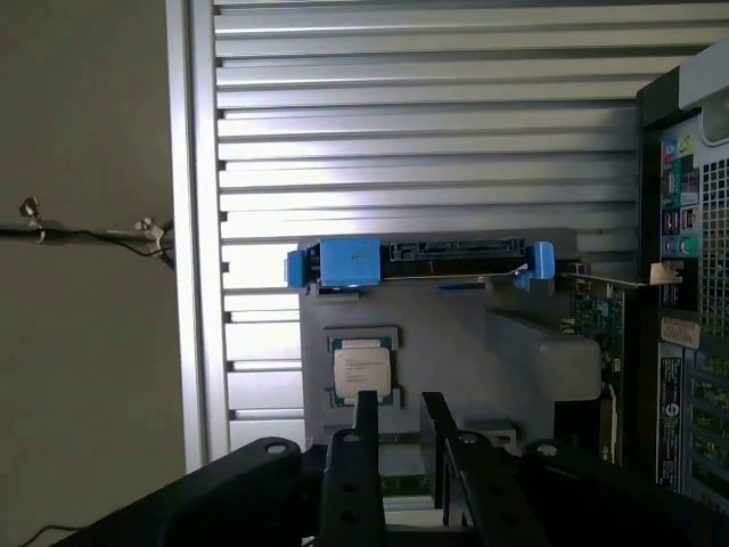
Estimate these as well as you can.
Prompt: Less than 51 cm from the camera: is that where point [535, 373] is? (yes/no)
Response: yes

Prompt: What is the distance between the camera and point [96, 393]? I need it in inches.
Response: ~46.6 in

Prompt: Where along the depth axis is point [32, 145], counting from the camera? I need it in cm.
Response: ~116.3 cm

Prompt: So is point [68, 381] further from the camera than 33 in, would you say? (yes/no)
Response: yes

